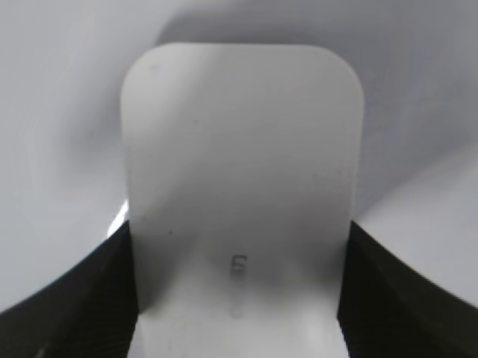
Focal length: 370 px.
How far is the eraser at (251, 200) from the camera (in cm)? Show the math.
Actual size ≈ 6.2 cm
Edge pixels: (128, 200), (352, 200)
Apparent size = 352 - 128 = 224 px
Distance from the camera = focal length * actual size / apparent size = 370 * 6.2 / 224 = 10.2 cm
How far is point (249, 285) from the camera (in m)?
0.11
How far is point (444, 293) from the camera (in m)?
0.08
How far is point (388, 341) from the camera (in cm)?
7.8
